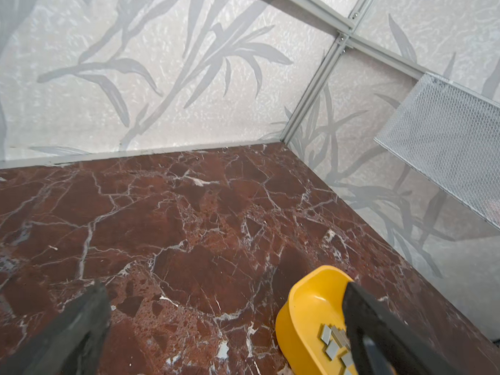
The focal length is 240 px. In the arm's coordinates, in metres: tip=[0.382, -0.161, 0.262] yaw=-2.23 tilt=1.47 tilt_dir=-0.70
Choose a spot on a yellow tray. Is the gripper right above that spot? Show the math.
Yellow tray: pixel (311, 308)
Going straight down, the gripper lands: below the image
Error right in the image ~ 0.252 m
Error up in the image ~ 0.163 m
Image right, in the arm's axes = (cos(yaw), sin(yaw)) = (cos(-2.23), sin(-2.23)) = (-0.612, -0.790)
Image up, in the arm's axes = (-sin(yaw), cos(yaw)) = (0.790, -0.612)
Move = error right * image right + error up * image up = 0.252 * (-0.612, -0.790) + 0.163 * (0.790, -0.612) = (-0.025, -0.299) m
Goal = tip + move = (0.382, -0.161) + (-0.025, -0.299) = (0.357, -0.460) m
Length of the move = sqrt((-0.025)**2 + (-0.299)**2) = 0.300 m
Lined up (within 0.02 m)? 0.300 >= 0.02, so no
